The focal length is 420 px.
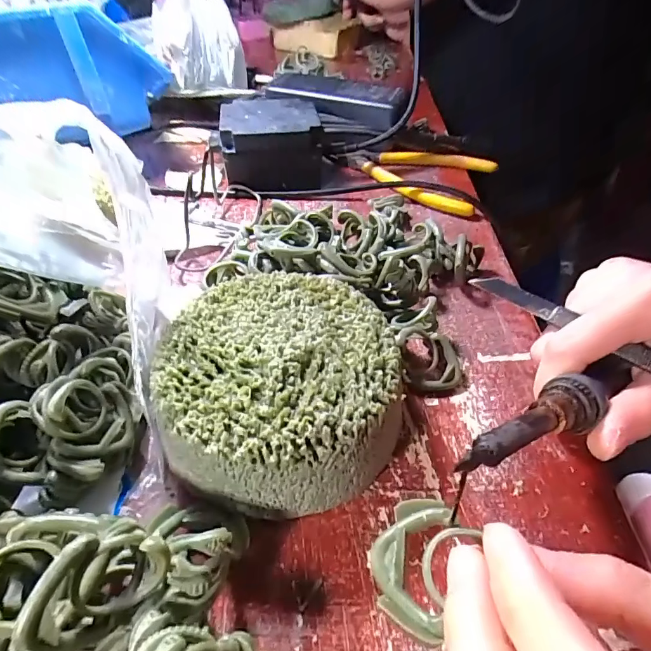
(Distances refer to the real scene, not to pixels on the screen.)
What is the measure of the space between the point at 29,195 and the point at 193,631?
0.630ft

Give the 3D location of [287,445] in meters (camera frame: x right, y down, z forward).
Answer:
(-0.013, 0.041, 0.142)

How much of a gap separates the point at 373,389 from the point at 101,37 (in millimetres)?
313

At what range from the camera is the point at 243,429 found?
0.478ft

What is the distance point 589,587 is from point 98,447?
6.59 inches

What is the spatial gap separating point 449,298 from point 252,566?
18.2cm

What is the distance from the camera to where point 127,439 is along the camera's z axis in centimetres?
17.3

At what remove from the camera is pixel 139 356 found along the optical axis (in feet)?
0.579

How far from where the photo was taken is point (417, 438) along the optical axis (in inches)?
7.50

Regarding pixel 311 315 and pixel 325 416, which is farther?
pixel 311 315

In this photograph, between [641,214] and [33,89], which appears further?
[641,214]

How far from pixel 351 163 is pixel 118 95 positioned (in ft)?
0.628

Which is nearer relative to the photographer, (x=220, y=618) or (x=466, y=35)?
(x=220, y=618)

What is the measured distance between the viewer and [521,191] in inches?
22.82

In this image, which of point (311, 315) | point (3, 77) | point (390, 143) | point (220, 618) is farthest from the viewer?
point (390, 143)

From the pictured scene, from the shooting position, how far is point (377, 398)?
0.159m

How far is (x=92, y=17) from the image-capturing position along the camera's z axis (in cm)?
28.3

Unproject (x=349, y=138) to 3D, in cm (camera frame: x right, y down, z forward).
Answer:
(2.0, -15.5, 34.3)

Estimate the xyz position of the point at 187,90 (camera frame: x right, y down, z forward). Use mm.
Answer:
(-133, -226, 400)

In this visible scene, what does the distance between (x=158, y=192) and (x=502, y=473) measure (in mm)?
319

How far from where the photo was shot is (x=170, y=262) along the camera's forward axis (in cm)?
27.2

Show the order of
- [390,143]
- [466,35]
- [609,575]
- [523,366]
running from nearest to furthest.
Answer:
[609,575] → [523,366] → [390,143] → [466,35]

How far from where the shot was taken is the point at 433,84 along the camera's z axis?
22.35 inches
